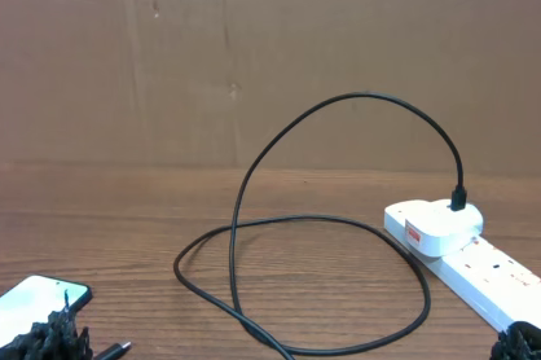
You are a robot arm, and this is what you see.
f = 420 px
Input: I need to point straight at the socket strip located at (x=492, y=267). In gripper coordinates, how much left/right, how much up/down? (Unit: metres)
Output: right 0.168, down 0.147
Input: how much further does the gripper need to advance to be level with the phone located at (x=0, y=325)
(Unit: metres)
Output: 0.191
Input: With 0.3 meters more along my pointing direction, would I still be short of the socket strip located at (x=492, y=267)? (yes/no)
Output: No.
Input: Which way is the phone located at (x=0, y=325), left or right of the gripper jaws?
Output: left
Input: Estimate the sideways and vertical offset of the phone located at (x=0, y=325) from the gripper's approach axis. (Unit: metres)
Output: left 0.248, down 0.174
